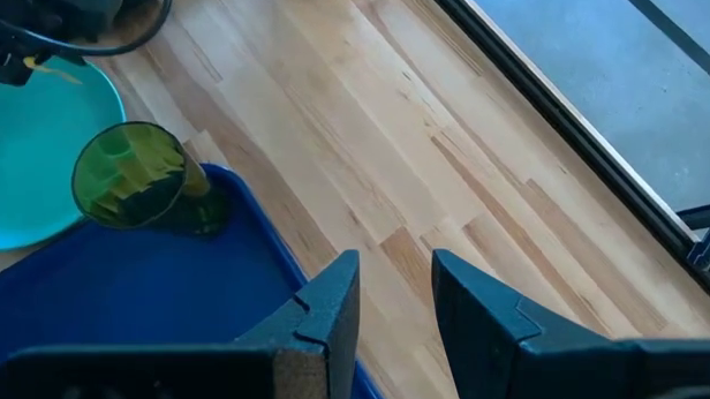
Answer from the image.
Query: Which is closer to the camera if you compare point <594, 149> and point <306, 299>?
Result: Point <306, 299> is closer.
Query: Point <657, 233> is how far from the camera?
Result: Point <657, 233> sits about 44.2 cm away.
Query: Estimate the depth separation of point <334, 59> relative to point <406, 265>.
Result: Point <334, 59> sits 7.1 cm further back.
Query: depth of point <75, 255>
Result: About 44.3 cm.
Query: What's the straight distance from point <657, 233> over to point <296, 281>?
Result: My estimate is 43.5 cm.
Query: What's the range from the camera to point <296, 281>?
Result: 42.1 cm, roughly.
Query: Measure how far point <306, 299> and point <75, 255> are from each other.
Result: The distance is about 49.0 cm.
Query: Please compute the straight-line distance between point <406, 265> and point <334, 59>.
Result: Roughly 29.1 cm in a straight line.
